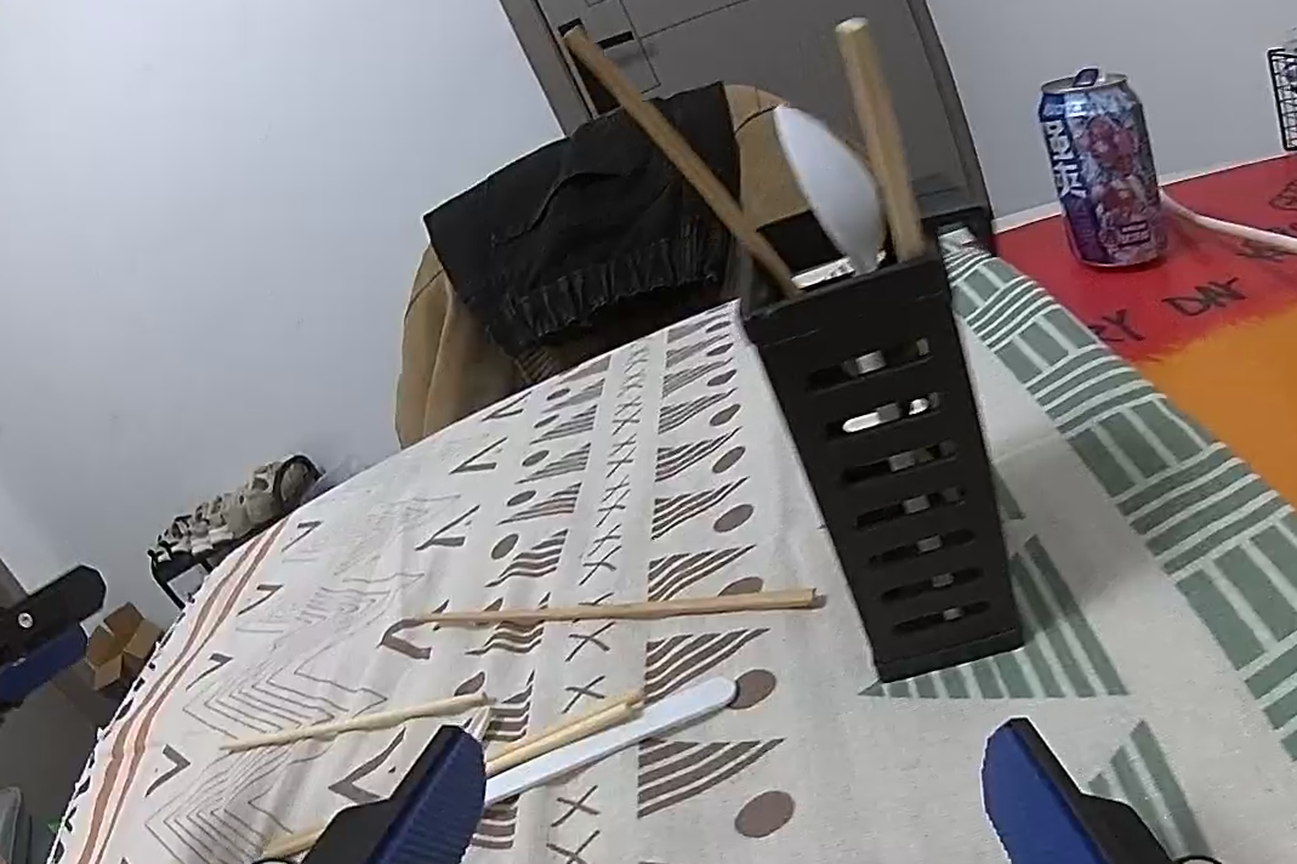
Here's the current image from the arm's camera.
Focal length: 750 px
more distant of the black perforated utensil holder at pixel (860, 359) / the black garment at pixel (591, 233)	black garment
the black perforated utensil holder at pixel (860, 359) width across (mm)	44
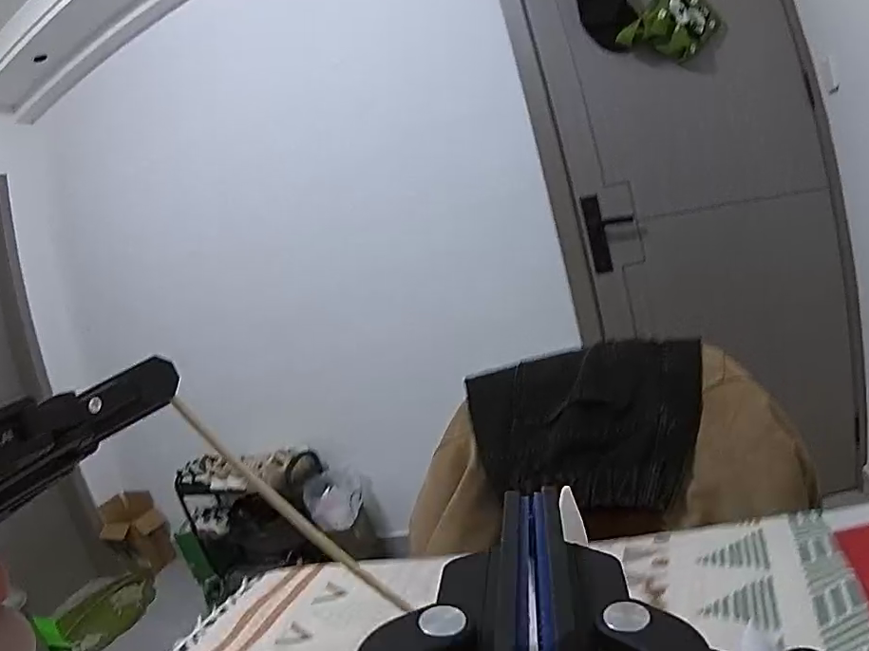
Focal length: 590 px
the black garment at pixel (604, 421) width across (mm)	287
